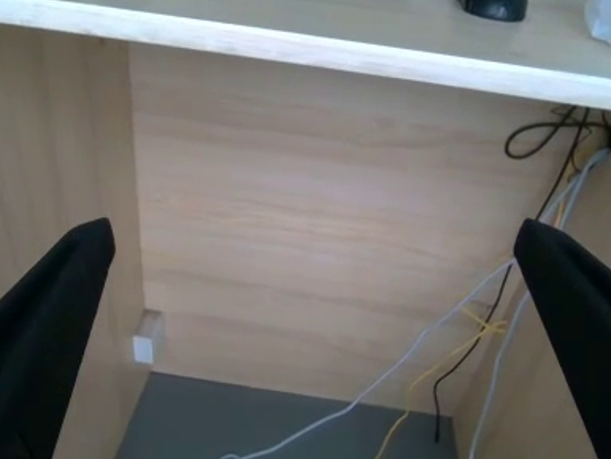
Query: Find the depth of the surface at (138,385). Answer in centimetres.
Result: 112.2 cm
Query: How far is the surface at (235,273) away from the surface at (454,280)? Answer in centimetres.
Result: 42.2 cm
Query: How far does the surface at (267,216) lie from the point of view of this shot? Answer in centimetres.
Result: 93.9 cm
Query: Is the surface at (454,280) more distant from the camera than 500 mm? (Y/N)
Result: Y
